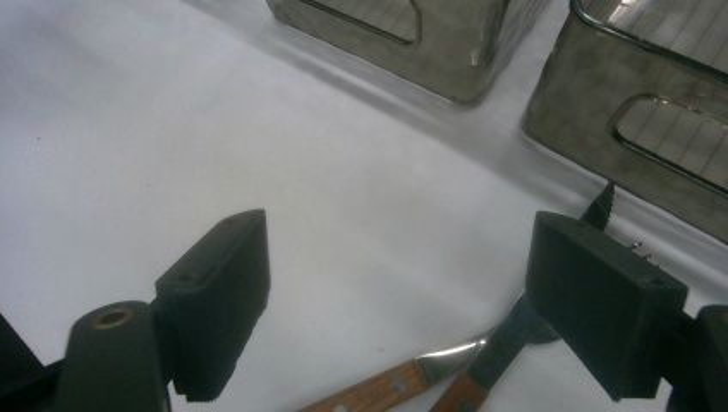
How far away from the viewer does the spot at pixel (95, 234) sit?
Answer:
21.3 cm.
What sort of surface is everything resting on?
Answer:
A plain white surface.
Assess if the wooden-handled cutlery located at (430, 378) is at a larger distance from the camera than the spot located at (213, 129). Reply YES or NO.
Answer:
NO.
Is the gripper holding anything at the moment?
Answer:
No, its jaws are open with nothing gripped between them.
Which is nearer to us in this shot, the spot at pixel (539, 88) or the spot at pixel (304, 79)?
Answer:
The spot at pixel (539, 88).
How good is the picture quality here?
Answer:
The image is rather dim and slightly soft, with muted colours.
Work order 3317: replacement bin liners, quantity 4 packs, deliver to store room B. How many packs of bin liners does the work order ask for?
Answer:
The work order asks for 4 packs of bin liners.
